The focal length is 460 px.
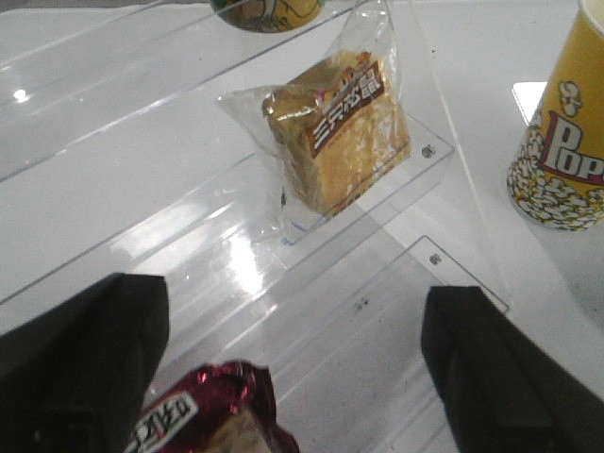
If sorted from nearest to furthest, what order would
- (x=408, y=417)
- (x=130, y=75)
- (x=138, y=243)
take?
(x=408, y=417), (x=138, y=243), (x=130, y=75)

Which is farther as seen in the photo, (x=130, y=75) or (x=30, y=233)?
(x=130, y=75)

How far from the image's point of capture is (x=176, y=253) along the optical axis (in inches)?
15.24

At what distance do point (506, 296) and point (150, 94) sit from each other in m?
0.400

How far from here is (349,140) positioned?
24.9 centimetres

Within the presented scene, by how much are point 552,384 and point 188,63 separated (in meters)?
0.526

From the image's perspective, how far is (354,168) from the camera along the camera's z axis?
26.0 cm

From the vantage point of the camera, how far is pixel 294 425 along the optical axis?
30.9 centimetres

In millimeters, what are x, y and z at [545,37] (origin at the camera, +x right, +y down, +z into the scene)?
(297, -206, 570)

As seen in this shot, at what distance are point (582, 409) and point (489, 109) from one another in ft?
1.544

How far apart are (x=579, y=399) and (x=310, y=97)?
0.568ft

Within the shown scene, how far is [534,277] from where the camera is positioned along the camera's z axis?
37.8cm

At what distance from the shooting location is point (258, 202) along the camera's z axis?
42.0 cm

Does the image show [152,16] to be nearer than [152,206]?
No

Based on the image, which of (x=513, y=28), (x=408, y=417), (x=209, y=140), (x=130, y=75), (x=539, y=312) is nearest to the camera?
(x=408, y=417)

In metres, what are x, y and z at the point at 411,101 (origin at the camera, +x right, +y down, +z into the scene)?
(0.118, -0.113, 0.503)

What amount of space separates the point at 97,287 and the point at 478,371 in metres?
0.077

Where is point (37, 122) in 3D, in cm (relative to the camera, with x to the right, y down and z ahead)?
(-26.8, -8.4, 47.2)

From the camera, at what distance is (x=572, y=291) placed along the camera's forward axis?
1.218 feet

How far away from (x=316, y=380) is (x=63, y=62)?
0.452 meters

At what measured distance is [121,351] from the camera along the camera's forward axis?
8.1 cm

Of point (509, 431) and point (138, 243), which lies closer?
point (509, 431)

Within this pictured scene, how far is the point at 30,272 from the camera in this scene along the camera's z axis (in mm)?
376
